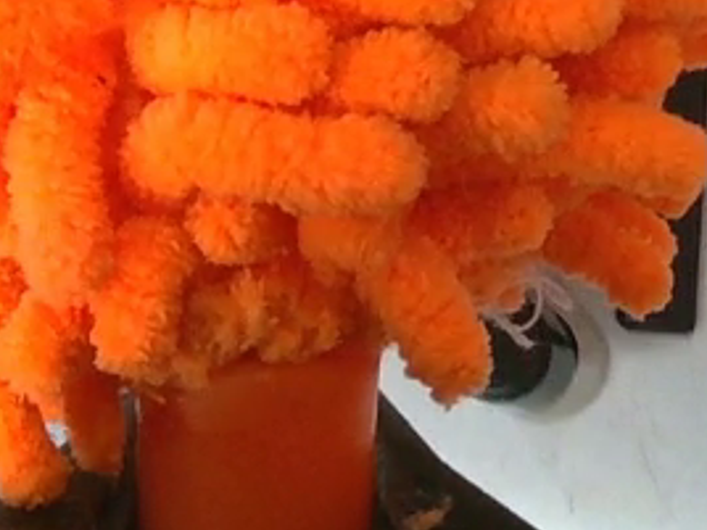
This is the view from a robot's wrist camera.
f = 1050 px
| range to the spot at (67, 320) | 8.7cm |
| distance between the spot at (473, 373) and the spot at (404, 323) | 0.8cm |
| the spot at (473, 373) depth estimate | 9.3cm |
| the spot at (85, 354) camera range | 8.9cm |
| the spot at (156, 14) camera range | 8.2cm |
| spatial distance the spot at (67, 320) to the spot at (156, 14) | 2.7cm |
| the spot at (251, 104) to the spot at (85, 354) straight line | 2.7cm |
